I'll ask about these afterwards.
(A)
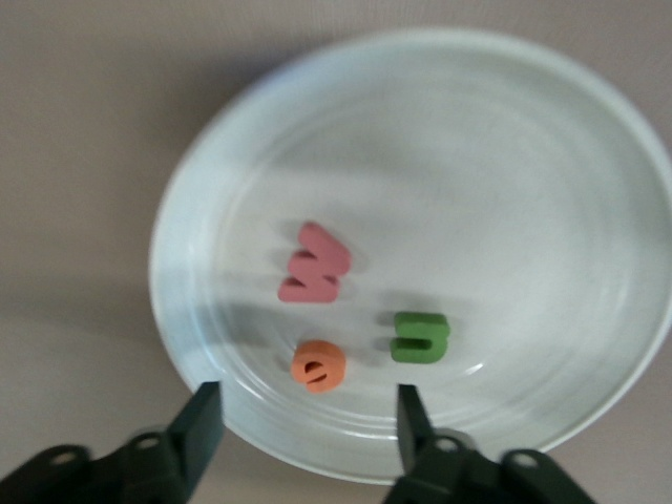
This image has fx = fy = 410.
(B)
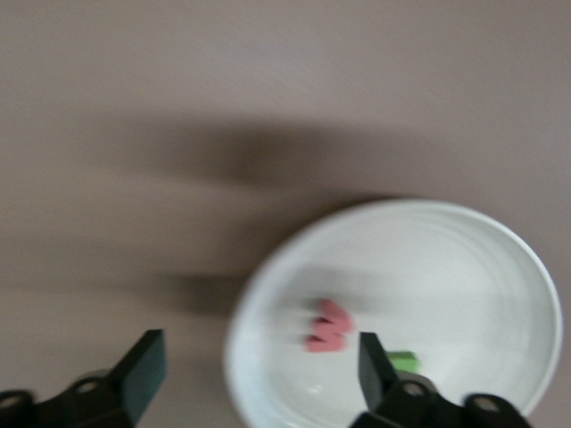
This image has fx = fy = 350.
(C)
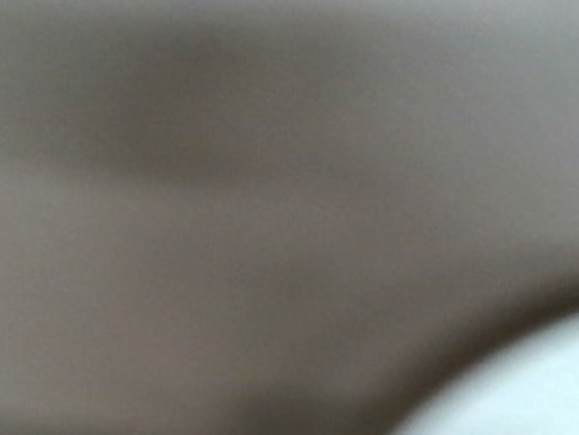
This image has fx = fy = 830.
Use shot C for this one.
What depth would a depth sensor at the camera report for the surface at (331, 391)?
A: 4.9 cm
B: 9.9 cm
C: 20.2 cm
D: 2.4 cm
C
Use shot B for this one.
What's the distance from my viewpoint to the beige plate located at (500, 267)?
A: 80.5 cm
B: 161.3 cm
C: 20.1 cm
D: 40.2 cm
C
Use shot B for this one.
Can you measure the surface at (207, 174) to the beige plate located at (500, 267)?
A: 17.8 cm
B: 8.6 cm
A
